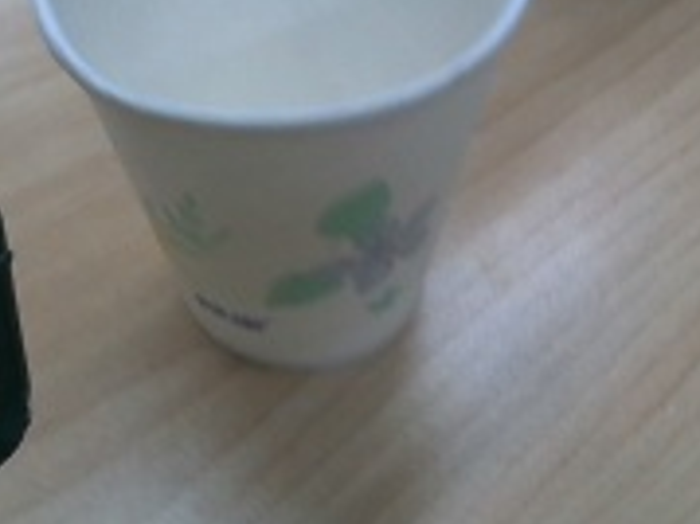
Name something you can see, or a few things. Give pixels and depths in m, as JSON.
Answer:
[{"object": "single white paper cup", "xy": [283, 76], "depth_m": 0.175}]

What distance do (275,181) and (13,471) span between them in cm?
8.7

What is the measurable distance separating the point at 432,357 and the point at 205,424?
4.7 cm

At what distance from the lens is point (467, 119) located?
119mm

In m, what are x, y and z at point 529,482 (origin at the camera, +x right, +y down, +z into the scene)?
(0.034, 0.041, 0.159)

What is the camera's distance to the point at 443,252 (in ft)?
0.619

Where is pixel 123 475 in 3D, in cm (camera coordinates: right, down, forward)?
(-4.2, 3.9, 15.9)

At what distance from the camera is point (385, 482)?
0.159 meters

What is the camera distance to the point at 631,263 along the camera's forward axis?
18.7 cm

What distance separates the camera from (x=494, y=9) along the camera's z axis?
13.0 centimetres

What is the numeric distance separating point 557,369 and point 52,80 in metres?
0.144

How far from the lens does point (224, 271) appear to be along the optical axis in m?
0.136

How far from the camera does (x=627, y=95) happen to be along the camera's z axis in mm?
218

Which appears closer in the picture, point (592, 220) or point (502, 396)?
point (502, 396)

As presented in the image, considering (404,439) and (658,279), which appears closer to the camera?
(404,439)

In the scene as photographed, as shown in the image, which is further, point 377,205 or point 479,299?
point 479,299

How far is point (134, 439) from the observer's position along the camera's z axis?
16.3cm
